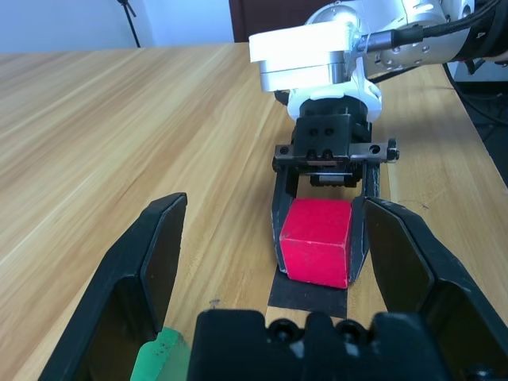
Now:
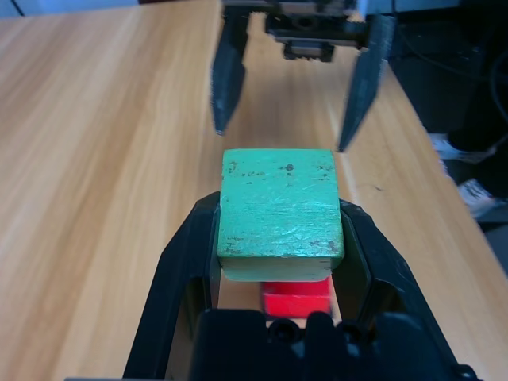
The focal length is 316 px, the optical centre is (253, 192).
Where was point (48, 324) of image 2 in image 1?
[78, 263]
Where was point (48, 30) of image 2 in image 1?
[154, 56]
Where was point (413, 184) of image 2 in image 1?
[467, 208]
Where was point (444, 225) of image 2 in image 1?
[499, 253]
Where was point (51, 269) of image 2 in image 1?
[96, 222]
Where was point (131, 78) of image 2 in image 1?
[208, 92]
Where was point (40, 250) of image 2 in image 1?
[92, 206]
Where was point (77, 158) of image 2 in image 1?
[145, 144]
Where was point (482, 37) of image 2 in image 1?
out of view
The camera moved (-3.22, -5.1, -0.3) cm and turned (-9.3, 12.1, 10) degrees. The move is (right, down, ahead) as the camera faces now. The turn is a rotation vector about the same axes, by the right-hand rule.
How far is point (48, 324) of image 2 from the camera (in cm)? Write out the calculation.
Match in image 1: (78, 263)
Lens distortion: small
With the camera's turn undone = (78, 263) rotated by (9.3, -12.1, -10) degrees = (-1, 256)
Parallax in y = 256 - 324 = -68 px
Pixels from centre = 256 - 192 = 64 px
Depth = (focal length * move down - pixels from centre * move ahead) / parallax = (316 * (-5.1) - 64 * (-0.3)) / (-68) = (-1611.6 - (-19.2)) / (-68) = -1592.4 / (-68) = 23.4 cm
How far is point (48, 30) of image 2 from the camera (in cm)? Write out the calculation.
Match in image 1: (154, 56)
Lens distortion: small
With the camera's turn undone = (154, 56) rotated by (9.3, -12.1, -10) degrees = (28, 1)
Parallax in y = 1 - 30 = -29 px
Pixels from centre = 1 - 192 = -191 px
Depth = (focal length * move down - pixels from centre * move ahead) / parallax = (316 * (-5.1) - (-191) * (-0.3)) / (-29) = (-1611.6 - 57.3) / (-29) = -1668.9 / (-29) = 57.5 cm
